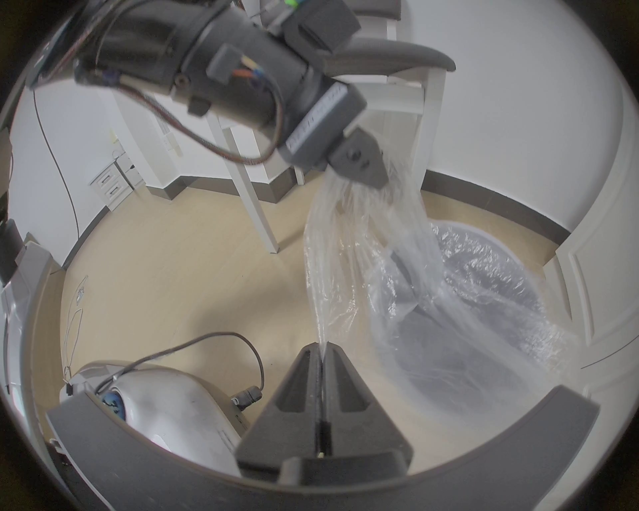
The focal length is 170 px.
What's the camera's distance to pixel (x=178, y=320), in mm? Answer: approx. 398 mm
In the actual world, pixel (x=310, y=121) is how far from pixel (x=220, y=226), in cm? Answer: approx. 67.2 cm
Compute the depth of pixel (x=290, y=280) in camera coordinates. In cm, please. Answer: approx. 44.3 cm
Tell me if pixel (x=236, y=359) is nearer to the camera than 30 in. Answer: yes
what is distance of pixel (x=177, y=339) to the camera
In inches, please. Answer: approx. 14.3 in
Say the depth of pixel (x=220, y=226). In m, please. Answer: approx. 0.617 m
